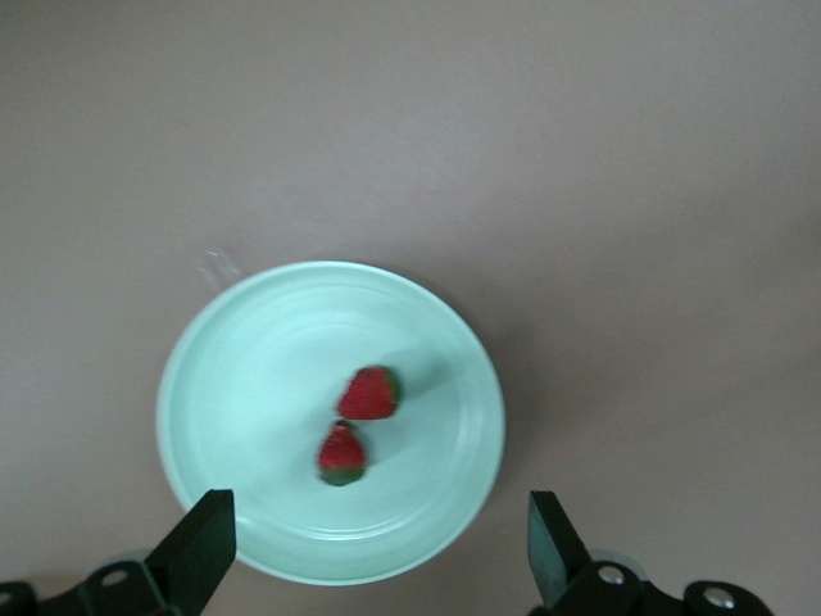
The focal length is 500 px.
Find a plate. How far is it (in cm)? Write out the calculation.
Location: (258, 372)
Edge pixels: (210, 304), (455, 538)
Span in pixels = √((455 − 210)² + (538 − 304)²) = 339 px
Physical span ≈ 19.9 cm
Distance from the camera = focal length × physical span ÷ span in pixels = 500 × 19.9 ÷ 339 = 29.4 cm
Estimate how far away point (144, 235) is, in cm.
29.5
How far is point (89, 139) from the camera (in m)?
0.286
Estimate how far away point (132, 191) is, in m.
0.291
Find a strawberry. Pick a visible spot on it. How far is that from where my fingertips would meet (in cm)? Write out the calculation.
Where the fingertips would meet: at (383, 501), depth ≈ 16.4 cm
Strawberry: at (372, 397), depth ≈ 28.0 cm
Ahead = object depth − fingertip depth = 28.0 − 16.4 = 11.6 cm
Right of the fingertips ≈ -1.3 cm
Down from the fingertips ≈ -1.5 cm
Distance = √(ahead² + right² + down²) = √(11.6² + (-1.3)² + (-1.5)²) = 11.8 cm
